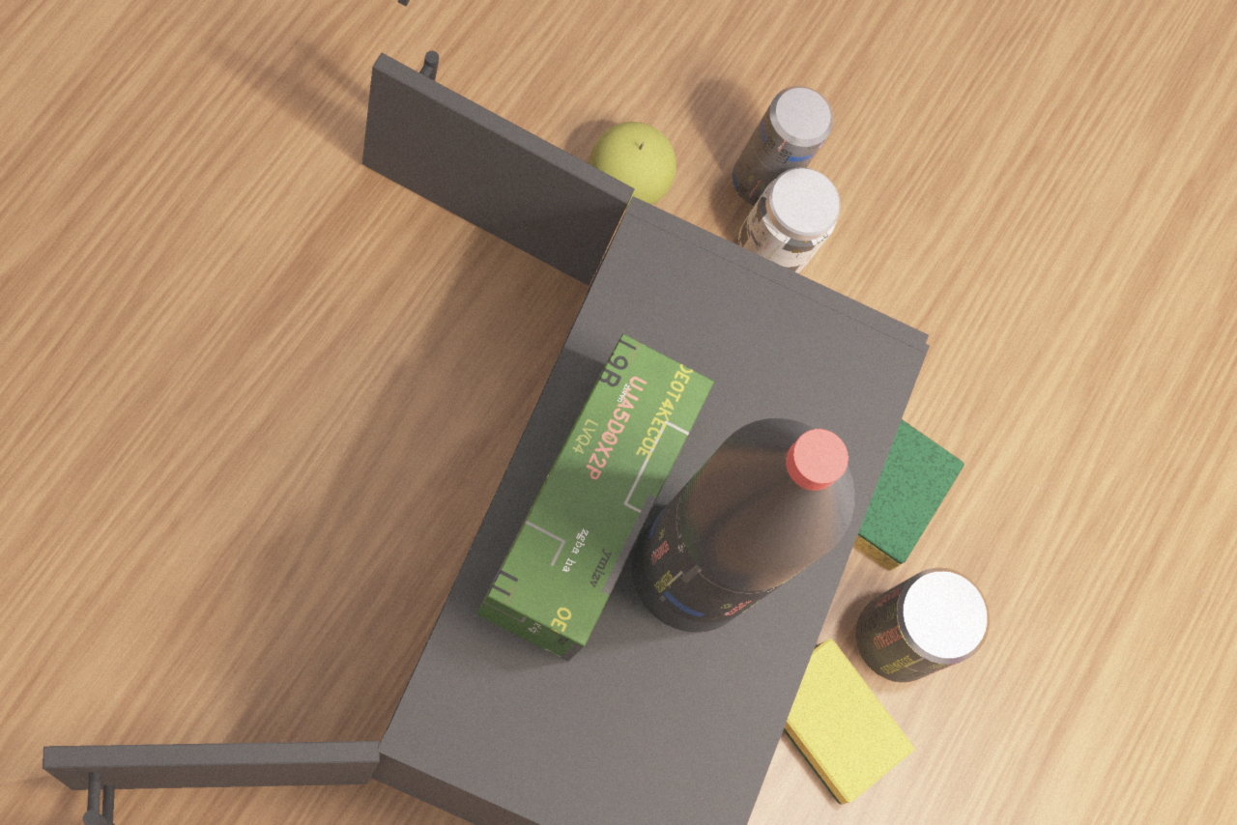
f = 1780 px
> Say the depth of the jar located at (791, 218).
About 1.43 m
> Figure out whether the bottle located at (744, 524) or point (709, 321) is nearer the camera.
The bottle located at (744, 524)
> How far away from the viewer does point (589, 784) sit?
About 1.19 m
> distance from camera to point (654, 237)?
About 1.31 m
> How far from the camera would you say point (828, 624) is?
About 1.44 m
> The can located at (923, 625) is how far from the camera?
About 1.34 m
> How far does the camera sit from point (592, 204)?
About 1.34 m
